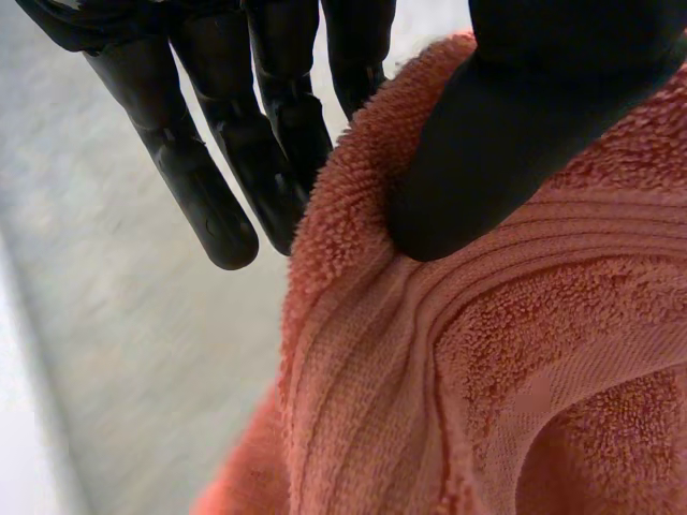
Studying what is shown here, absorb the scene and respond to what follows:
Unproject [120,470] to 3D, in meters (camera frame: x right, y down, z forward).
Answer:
(-0.280, 0.262, 0.522)

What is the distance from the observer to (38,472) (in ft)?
1.68

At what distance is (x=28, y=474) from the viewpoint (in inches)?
20.09

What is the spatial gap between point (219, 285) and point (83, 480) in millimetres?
291

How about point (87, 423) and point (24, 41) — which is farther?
point (24, 41)

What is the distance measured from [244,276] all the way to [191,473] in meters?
0.26

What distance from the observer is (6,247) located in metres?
0.63

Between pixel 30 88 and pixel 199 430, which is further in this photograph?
pixel 30 88

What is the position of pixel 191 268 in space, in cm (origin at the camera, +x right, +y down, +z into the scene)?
(-22.4, 1.1, 61.5)

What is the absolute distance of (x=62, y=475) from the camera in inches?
20.35

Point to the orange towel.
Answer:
[515,364]

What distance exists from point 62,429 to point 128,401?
86mm

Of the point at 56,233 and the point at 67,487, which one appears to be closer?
the point at 67,487

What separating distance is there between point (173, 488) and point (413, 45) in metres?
0.80

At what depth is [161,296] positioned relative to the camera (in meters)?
0.60

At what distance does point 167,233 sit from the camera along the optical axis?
0.64 m

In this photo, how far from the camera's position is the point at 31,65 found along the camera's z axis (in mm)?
752

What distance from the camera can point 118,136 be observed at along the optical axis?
2.290ft
